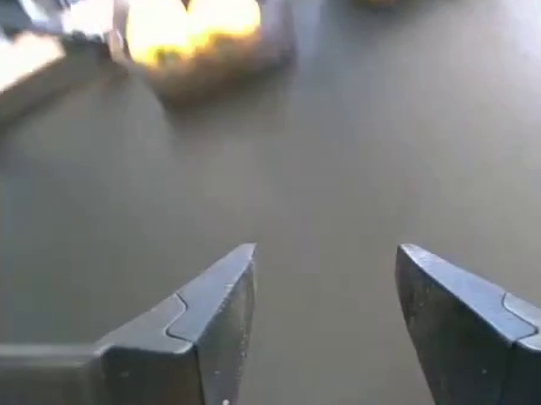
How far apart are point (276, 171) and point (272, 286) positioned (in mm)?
116

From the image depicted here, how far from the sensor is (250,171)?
0.397 meters

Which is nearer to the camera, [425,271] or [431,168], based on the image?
[425,271]

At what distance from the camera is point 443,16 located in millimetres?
419

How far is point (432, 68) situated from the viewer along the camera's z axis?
38.8 cm

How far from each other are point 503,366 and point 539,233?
0.280 m

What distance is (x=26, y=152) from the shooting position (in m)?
0.528

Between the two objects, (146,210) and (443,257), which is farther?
(146,210)

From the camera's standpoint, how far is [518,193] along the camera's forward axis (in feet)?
0.985

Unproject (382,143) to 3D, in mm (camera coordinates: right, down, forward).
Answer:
(107, -57, 364)

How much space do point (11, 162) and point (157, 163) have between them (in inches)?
8.91

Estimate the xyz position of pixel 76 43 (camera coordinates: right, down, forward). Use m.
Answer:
(-0.259, -0.213, 0.539)

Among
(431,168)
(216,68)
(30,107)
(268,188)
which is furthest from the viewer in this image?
(30,107)

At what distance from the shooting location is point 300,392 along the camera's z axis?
28.5 cm

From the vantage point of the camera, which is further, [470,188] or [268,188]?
[268,188]

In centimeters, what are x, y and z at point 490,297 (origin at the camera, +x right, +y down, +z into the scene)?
(4.1, 1.8, 7.0)

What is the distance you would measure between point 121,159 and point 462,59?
38.9 cm

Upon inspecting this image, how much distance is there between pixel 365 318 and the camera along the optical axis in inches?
11.60

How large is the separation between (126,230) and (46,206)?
125 millimetres

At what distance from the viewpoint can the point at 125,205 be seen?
0.428m

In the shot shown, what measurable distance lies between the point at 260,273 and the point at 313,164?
116 mm

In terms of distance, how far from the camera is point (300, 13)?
19.63 inches

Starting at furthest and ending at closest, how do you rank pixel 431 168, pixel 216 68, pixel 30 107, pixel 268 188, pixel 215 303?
1. pixel 30 107
2. pixel 216 68
3. pixel 268 188
4. pixel 431 168
5. pixel 215 303
